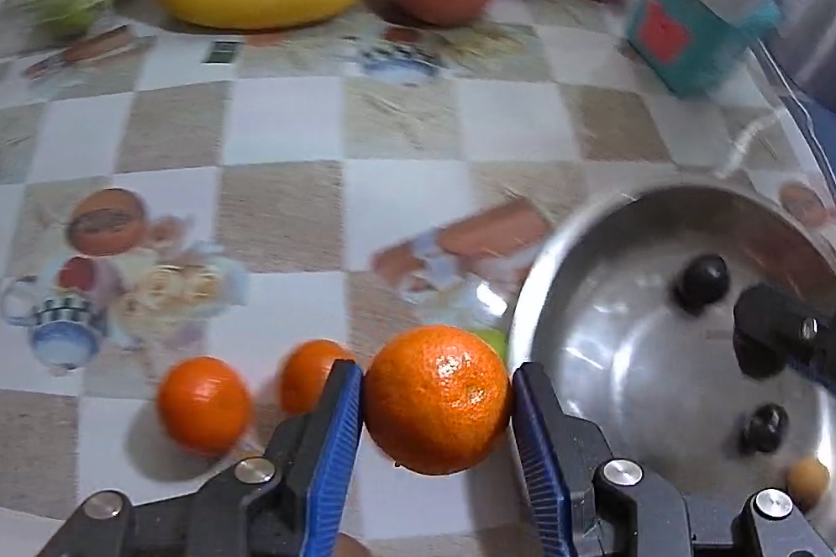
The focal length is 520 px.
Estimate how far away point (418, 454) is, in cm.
10.3
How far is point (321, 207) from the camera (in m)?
0.25
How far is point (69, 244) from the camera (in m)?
0.23
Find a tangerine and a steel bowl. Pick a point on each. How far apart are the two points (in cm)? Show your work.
Tangerine: at (433, 391), depth ≈ 10.2 cm
Steel bowl: at (654, 372), depth ≈ 23.5 cm
Gap in the image plane ≈ 11.6 cm
Depth gap = 23.5 - 10.2 = 13.3 cm
Straight-line distance = √(gap in the image plane² + depth gap²) = √(11.6² + 13.3²) = 17.6 cm
